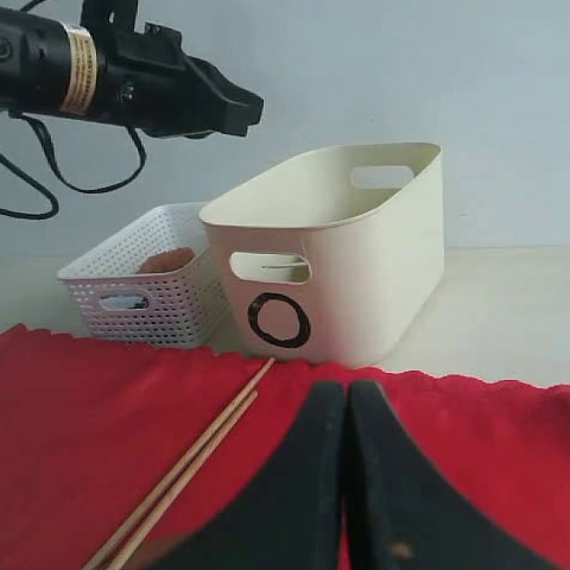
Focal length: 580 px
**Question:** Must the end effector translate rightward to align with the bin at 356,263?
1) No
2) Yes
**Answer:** 2)

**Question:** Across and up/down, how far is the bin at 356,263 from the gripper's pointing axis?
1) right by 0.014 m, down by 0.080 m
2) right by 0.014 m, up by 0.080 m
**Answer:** 1)

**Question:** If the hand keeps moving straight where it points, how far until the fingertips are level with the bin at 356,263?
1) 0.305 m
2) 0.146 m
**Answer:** 1)

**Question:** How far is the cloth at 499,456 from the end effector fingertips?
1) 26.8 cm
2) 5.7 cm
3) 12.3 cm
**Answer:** 1)

